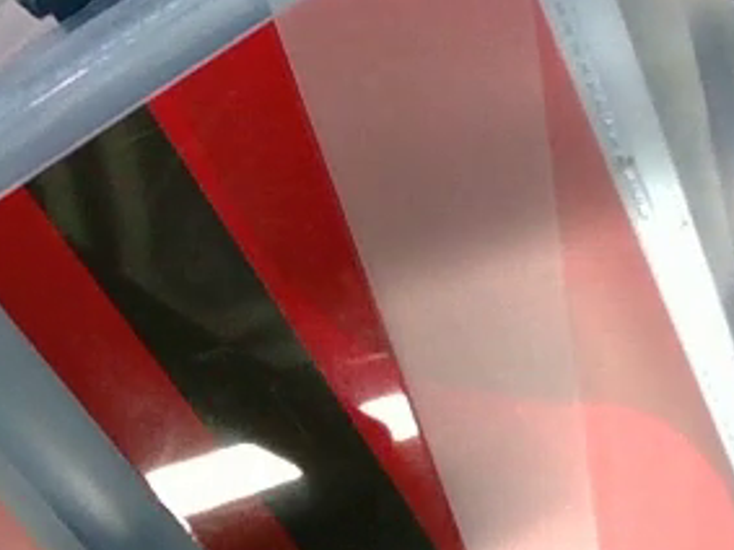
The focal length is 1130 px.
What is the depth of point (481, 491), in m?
0.115
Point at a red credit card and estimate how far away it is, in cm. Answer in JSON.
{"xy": [457, 507], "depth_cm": 11.4}
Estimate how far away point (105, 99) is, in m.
0.084
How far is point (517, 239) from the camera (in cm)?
11.0
